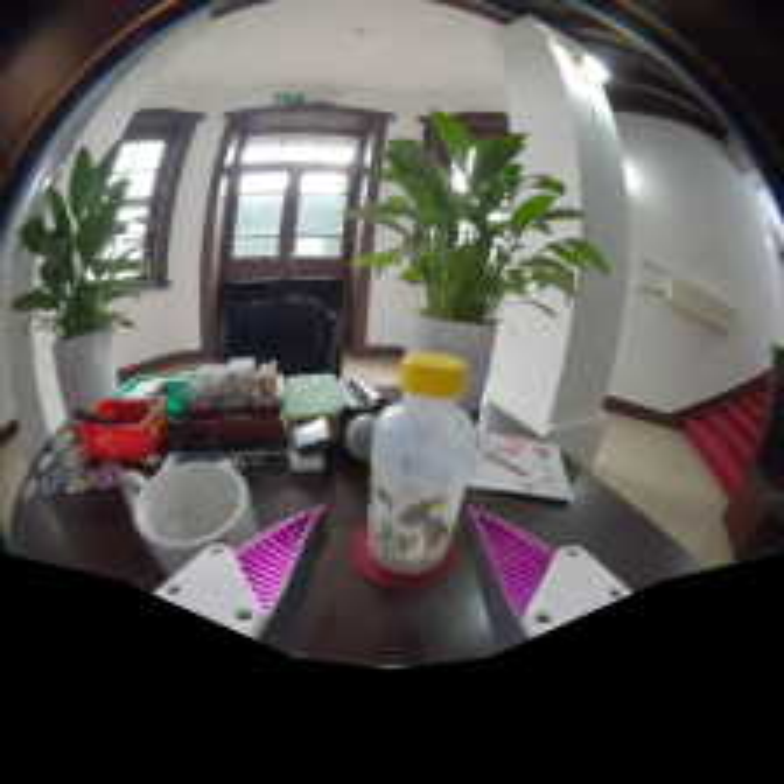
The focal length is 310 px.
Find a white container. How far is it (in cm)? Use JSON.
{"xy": [421, 453], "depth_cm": 17.7}
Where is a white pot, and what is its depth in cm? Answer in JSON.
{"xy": [474, 344], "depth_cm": 46.4}
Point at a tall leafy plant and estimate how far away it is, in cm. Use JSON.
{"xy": [467, 250], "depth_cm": 38.6}
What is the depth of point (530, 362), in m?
1.178
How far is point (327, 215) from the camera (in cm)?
301.1
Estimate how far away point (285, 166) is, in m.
2.598
